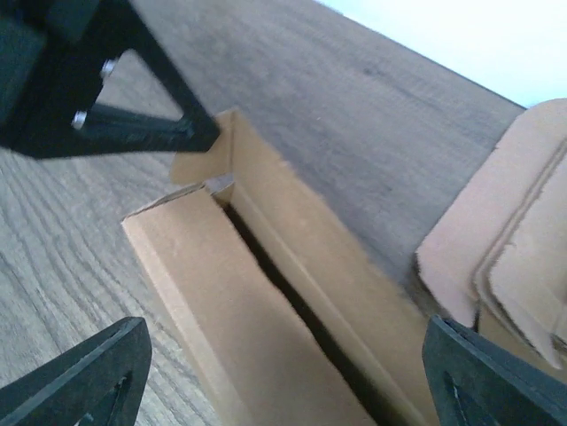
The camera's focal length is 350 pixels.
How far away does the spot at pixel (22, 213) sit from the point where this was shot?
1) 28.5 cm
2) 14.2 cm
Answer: 1
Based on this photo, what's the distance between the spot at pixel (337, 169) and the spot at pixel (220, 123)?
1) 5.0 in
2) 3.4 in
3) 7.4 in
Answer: 3
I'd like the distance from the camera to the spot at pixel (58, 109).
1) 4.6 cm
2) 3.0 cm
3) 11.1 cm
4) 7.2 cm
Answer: 3
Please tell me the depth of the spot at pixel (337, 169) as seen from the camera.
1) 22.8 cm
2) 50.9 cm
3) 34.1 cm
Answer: 3
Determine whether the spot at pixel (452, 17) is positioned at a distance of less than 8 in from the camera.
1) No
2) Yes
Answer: 1
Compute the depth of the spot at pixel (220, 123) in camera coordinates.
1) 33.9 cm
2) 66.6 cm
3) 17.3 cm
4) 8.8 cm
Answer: 3
